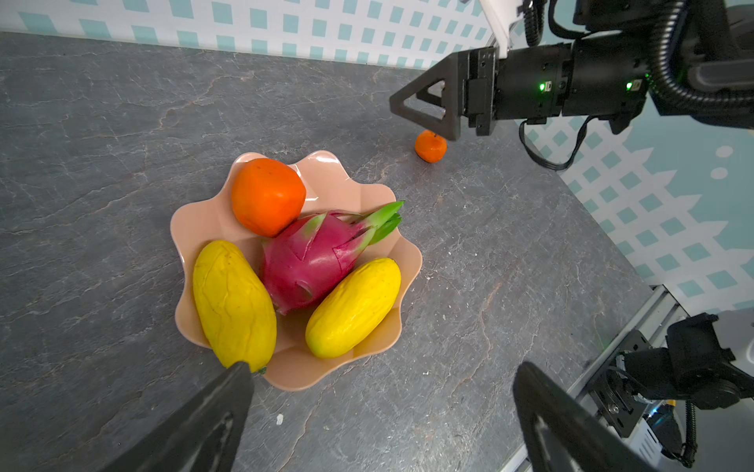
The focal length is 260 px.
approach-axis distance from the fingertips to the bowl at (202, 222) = 17.9 cm.
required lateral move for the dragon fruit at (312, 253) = Left.
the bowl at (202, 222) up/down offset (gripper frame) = Down 2.6 cm.
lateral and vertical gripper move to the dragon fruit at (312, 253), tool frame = Left 6.2 cm; down 4.4 cm.
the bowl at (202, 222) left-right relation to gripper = Left.
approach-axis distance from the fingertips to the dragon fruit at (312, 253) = 15.2 cm.
